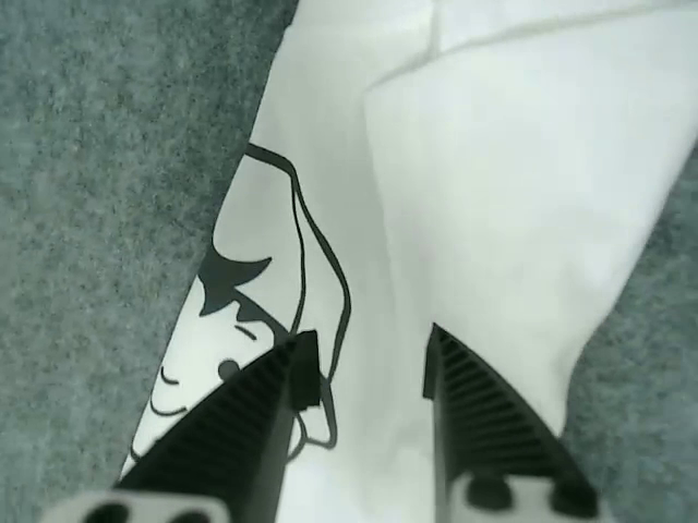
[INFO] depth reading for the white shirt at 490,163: 15.4 cm
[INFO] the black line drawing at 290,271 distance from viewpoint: 17.9 cm
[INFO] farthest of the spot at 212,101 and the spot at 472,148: the spot at 212,101
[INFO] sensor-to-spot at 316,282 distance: 17.8 cm
